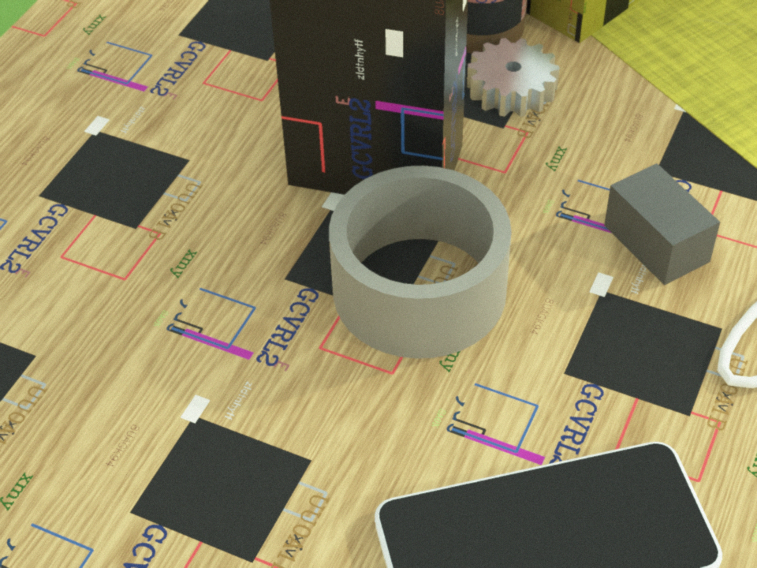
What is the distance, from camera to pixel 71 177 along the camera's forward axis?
0.788 metres

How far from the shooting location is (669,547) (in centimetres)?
60.8

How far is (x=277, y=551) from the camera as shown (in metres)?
0.621

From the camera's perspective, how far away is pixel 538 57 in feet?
2.708

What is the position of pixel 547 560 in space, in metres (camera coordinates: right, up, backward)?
(0.077, -0.125, -0.605)

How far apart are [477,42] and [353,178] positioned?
149 mm

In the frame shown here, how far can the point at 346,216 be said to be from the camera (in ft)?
2.280

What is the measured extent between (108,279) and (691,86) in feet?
1.232

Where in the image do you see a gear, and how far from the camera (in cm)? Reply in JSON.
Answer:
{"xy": [512, 76], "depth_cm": 81.4}

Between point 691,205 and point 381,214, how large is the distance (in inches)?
6.59

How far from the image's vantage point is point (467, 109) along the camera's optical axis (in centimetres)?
82.0

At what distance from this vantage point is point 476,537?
0.614m

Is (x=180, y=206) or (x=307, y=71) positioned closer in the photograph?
(x=307, y=71)

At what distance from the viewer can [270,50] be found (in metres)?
0.861

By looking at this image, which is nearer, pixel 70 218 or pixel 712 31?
pixel 70 218

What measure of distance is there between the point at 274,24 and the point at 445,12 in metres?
0.093

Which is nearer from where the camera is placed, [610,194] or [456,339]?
[456,339]

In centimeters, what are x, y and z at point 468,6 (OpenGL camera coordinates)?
(5.6, 17.2, -82.8)
